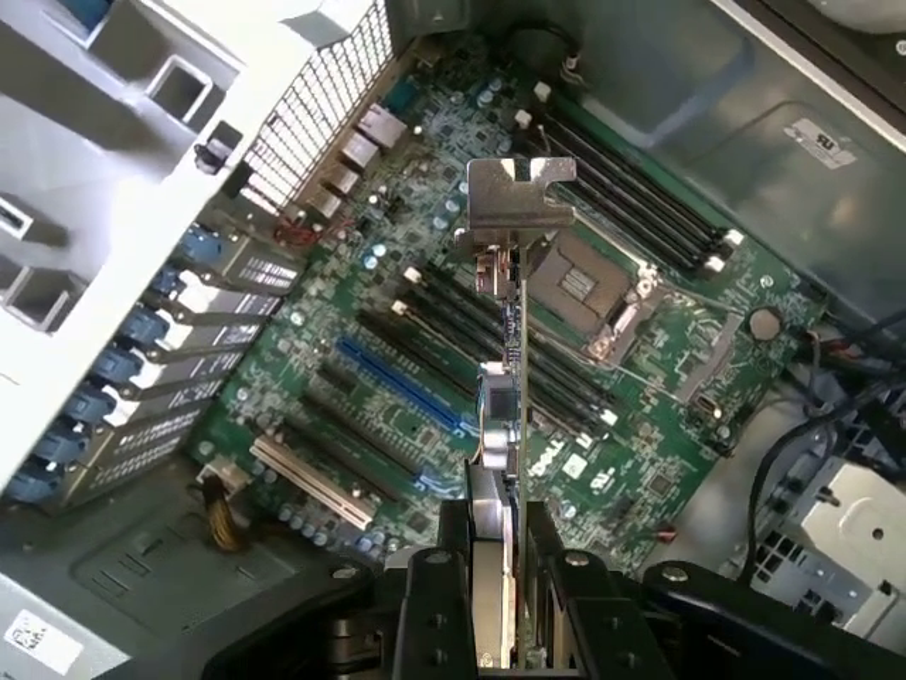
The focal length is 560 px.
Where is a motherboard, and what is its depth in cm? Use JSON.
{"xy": [668, 319], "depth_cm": 35.3}
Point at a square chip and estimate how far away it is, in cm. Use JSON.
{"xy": [574, 282], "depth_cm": 34.9}
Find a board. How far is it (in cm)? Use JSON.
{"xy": [615, 489], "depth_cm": 35.6}
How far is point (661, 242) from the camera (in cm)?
35.0
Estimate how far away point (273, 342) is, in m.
0.349
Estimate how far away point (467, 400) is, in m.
0.347
